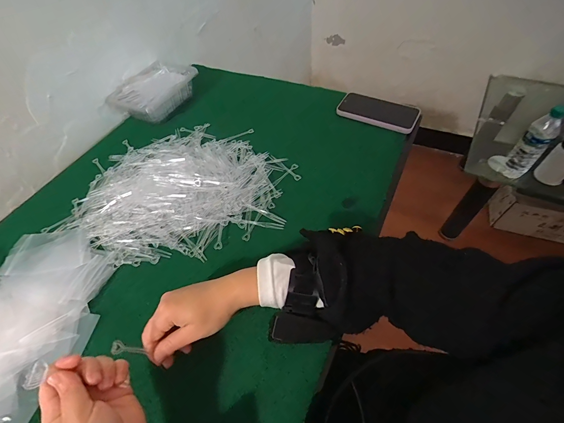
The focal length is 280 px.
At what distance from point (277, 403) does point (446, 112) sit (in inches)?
59.36

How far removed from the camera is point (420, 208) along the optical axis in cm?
138.4

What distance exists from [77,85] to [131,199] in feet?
0.934

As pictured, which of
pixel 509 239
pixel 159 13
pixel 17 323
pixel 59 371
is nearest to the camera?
pixel 59 371

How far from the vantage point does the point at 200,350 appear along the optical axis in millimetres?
348

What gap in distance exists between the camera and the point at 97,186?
20.57 inches

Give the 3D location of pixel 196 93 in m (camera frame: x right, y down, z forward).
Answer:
(-0.246, -0.339, 0.811)

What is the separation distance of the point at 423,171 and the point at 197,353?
53.52 inches

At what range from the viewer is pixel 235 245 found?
437 millimetres

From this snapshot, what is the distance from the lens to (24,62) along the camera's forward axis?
478 mm

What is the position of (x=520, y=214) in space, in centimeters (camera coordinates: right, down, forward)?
(91.4, 1.2, 109.6)

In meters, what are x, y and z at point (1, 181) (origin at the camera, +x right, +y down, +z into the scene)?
(-0.493, -0.053, 0.492)

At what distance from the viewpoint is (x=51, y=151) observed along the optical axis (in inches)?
21.34

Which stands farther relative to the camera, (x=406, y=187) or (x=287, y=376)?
(x=406, y=187)

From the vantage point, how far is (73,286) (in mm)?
404

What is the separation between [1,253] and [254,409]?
468mm

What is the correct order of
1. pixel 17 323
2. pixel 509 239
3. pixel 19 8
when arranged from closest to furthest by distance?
pixel 17 323 → pixel 19 8 → pixel 509 239

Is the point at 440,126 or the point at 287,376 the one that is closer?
the point at 287,376

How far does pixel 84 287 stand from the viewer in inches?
15.91

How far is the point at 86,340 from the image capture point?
364mm

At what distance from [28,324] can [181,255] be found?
0.212m

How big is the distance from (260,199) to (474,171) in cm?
74.3
